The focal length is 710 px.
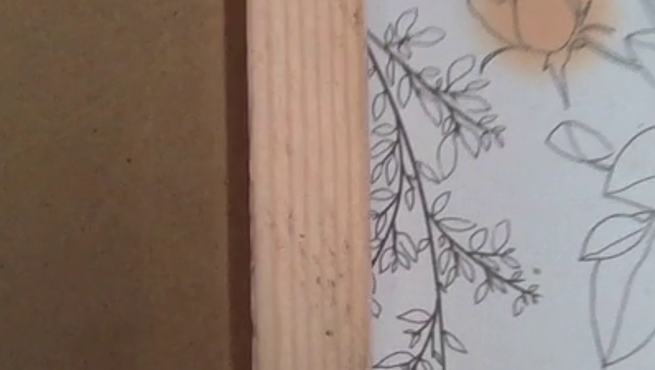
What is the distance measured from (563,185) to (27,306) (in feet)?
0.298

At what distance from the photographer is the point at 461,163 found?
118 millimetres

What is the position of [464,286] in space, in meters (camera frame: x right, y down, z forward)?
(0.022, 0.017, 0.116)

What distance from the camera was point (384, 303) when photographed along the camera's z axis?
11.7 cm

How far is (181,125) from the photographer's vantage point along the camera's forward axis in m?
0.117

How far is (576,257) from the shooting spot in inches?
4.53

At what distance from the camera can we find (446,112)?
118 millimetres

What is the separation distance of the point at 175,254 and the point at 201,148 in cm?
1.8

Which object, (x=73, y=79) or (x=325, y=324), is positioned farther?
(x=73, y=79)

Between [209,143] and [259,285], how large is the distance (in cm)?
3.1

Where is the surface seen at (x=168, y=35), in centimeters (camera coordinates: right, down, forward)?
(-2.6, -2.5, 11.9)

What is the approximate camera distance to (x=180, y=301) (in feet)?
0.378

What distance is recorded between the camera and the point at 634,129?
4.58 inches

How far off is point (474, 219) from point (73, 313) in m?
0.068

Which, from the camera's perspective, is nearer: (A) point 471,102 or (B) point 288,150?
(B) point 288,150

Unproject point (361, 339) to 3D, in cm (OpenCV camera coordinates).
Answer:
(0.4, 2.1, 9.6)

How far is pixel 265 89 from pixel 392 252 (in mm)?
36

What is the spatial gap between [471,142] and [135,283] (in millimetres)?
60

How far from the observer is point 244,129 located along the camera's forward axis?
0.375 ft

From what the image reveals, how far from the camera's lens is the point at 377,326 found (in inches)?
4.58

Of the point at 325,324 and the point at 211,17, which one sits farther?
the point at 211,17
